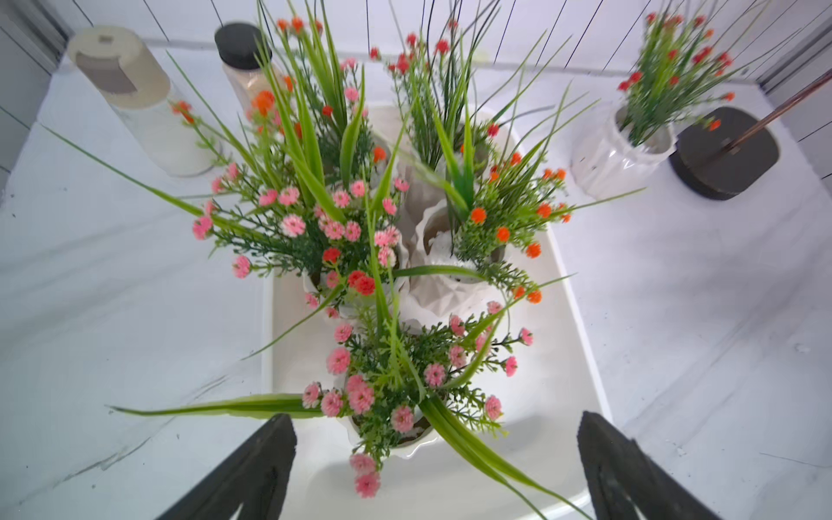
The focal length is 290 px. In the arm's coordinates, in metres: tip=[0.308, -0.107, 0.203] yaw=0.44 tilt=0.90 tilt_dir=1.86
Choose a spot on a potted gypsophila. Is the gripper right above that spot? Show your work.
Potted gypsophila: at (680, 66)
Going straight down, the gripper lands at: (413, 418)
Offset right in the picture ≈ 0.251 m
Offset up in the picture ≈ 0.279 m
Picture right, in the arm's axes = (cos(yaw), sin(yaw)) = (cos(0.44), sin(0.44)) = (0.905, 0.426)
Picture up, in the arm's axes = (-sin(yaw), cos(yaw)) = (-0.426, 0.905)
Move = offset right · picture right + offset up · picture up = 0.251 · (0.905, 0.426) + 0.279 · (-0.426, 0.905) = (0.108, 0.359) m
Target = tip + move = (0.308, -0.107) + (0.108, 0.359) = (0.416, 0.252) m
Length of the move = √(0.108² + 0.359²) = 0.375 m
Lined up (within 0.02 m)? 0.375 ≥ 0.02, so no
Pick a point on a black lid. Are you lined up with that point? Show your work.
Black lid: at (238, 38)
Going straight down, the gripper lands at: (413, 418)
Offset right in the picture ≈ -0.150 m
Offset up in the picture ≈ 0.270 m
Picture right, in the arm's axes = (cos(yaw), sin(yaw)) = (cos(0.44), sin(0.44)) = (0.905, 0.426)
Picture up, in the arm's axes = (-sin(yaw), cos(yaw)) = (-0.426, 0.905)
Move = offset right · picture right + offset up · picture up = -0.150 · (0.905, 0.426) + 0.270 · (-0.426, 0.905) = (-0.251, 0.180) m
Target = tip + move = (0.308, -0.107) + (-0.251, 0.180) = (0.057, 0.073) m
Length of the move = √((-0.251)² + 0.180²) = 0.309 m
Lined up (within 0.02 m)? 0.309 ≥ 0.02, so no
